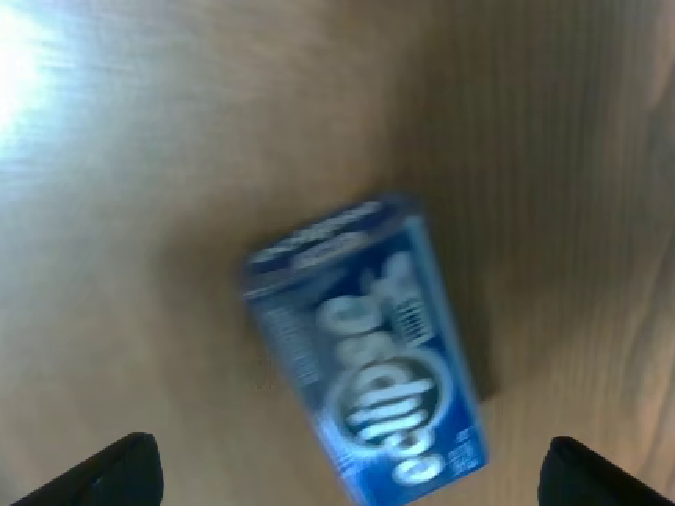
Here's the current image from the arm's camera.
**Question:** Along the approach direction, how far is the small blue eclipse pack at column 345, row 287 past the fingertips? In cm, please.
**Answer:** 2.0 centimetres

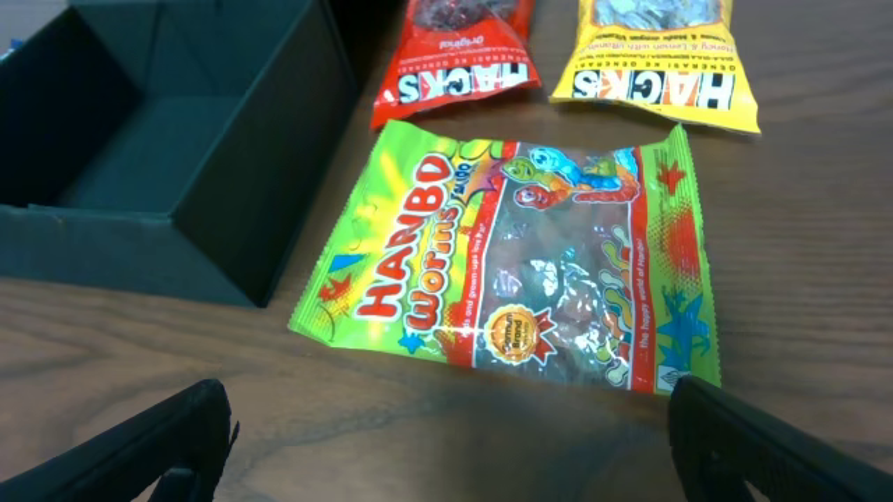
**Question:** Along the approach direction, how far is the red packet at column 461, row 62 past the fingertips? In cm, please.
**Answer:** 25.2 centimetres

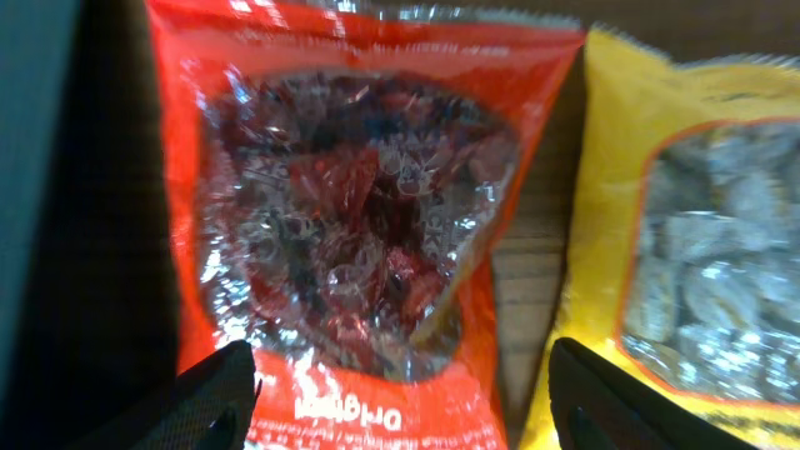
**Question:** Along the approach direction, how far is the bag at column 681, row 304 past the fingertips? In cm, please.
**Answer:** 1.9 centimetres

